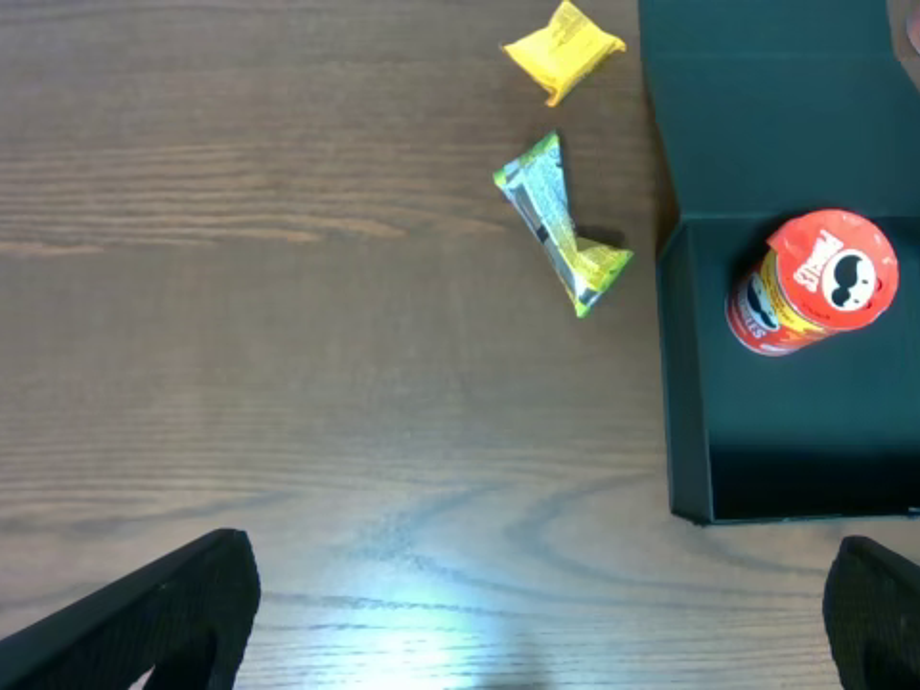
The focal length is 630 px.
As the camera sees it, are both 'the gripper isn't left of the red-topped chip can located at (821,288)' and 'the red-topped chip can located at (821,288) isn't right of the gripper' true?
no
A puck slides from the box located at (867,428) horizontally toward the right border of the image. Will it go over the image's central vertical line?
no
